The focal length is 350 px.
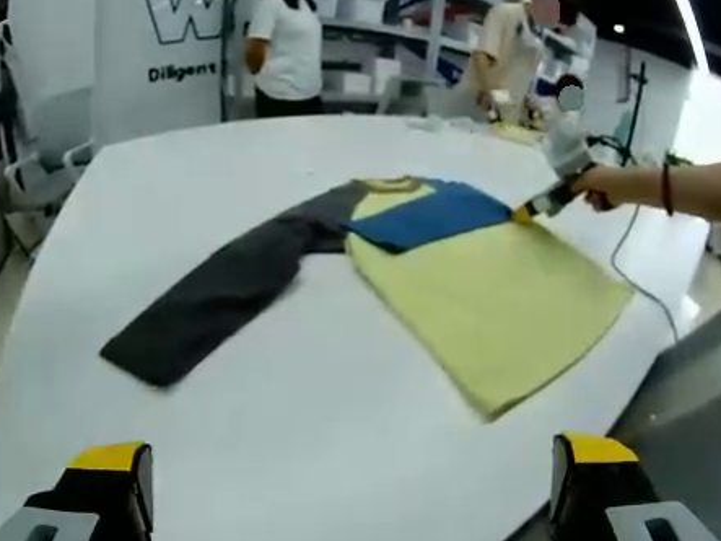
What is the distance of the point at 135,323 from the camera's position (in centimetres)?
26.9

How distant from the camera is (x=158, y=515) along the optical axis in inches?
5.61

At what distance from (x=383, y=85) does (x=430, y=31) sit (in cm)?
61.1

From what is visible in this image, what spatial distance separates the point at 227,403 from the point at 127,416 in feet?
0.262

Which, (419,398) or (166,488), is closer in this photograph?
(166,488)

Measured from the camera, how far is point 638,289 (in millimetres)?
417

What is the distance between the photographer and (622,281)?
0.431 m

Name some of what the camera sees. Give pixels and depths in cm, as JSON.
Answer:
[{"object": "garment", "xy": [471, 276], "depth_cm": 38.5}, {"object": "dark grey sleeve", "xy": [212, 302], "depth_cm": 30.5}, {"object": "blue sleeve", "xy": [430, 215], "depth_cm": 50.3}, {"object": "white table", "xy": [227, 434], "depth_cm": 20.2}]

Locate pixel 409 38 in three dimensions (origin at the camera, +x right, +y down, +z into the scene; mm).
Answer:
(465, -2132, 2646)

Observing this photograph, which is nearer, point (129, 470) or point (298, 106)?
point (129, 470)

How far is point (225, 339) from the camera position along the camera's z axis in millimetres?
272

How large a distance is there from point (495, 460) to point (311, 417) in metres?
0.134

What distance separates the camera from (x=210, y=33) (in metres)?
1.958

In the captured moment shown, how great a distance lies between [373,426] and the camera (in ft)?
0.731

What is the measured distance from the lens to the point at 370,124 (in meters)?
1.100

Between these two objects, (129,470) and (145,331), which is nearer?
(129,470)

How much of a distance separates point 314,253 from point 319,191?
190 mm

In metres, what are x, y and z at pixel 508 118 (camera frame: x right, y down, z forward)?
(0.777, -0.799, 1.571)
